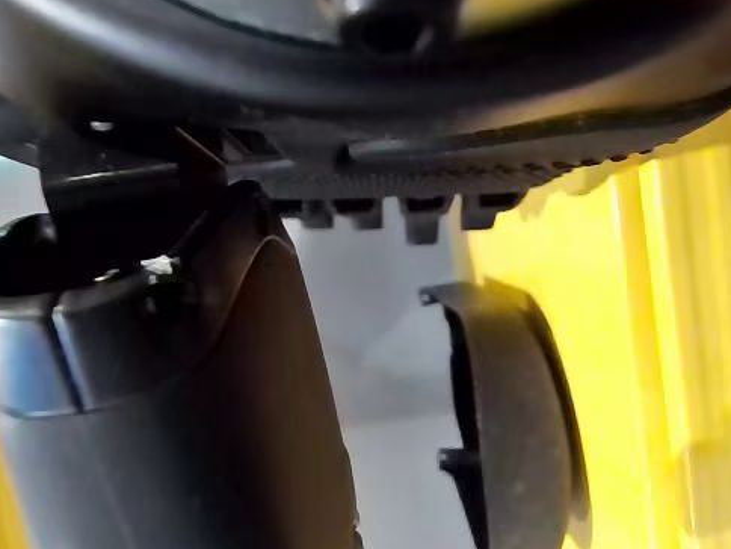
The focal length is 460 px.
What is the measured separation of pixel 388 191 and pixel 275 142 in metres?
0.026

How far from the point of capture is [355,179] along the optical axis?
7.8 cm

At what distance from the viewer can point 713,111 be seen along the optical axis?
0.068 meters

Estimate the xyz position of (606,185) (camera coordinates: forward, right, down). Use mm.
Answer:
(112, 58, -22)

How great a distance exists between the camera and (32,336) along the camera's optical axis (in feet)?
0.152

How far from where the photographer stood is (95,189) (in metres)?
0.065

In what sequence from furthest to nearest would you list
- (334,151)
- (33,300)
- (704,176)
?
1. (704,176)
2. (334,151)
3. (33,300)

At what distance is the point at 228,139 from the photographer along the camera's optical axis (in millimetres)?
66

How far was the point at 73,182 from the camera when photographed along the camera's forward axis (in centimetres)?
6.4

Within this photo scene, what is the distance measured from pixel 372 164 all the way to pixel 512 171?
0.076 ft

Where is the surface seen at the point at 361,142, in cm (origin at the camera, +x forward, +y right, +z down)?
(6.7, -0.1, -1.9)

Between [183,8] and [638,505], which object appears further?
[638,505]

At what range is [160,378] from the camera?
0.166 feet

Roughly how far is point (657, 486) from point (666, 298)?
0.053 meters

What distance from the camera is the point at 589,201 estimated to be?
12.3cm

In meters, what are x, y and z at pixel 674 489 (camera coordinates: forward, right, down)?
(0.122, 0.079, 0.055)

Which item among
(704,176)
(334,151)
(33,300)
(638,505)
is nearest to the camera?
(33,300)

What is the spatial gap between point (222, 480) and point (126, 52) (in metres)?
0.053

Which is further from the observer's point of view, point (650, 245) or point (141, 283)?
point (650, 245)

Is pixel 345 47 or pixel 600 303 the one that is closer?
pixel 345 47

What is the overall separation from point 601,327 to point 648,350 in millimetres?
18

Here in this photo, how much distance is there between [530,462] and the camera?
19.5 cm
